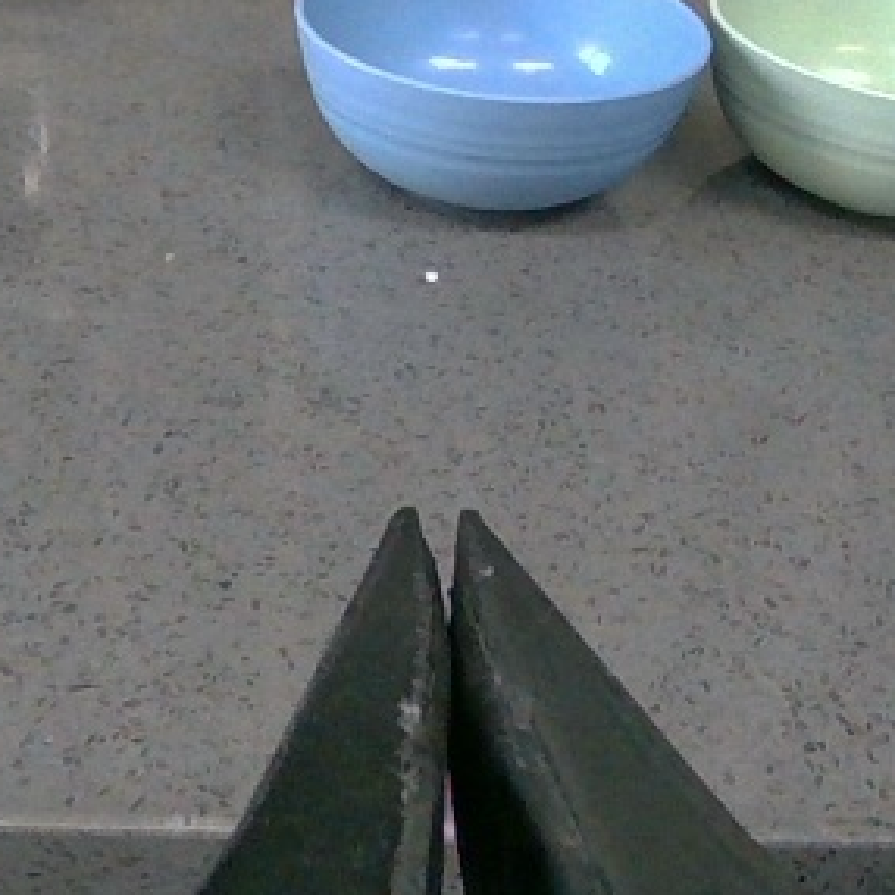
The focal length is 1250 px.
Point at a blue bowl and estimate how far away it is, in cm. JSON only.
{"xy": [586, 64], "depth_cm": 45.3}
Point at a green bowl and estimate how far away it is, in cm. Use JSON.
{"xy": [862, 54], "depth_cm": 47.0}
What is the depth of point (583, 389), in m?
0.335
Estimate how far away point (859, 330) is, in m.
0.365
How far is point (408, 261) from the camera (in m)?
0.387
